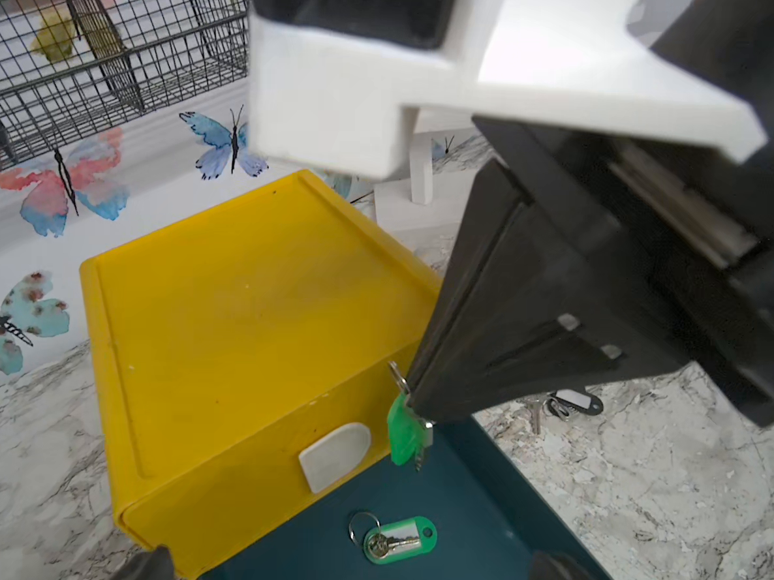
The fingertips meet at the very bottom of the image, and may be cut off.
Laterally, the square yellow plastic drawer box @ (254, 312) lies away from the gripper tips by 0.05 m to the left.
The remaining forward travel before the fingers are even with the square yellow plastic drawer box is 0.15 m.
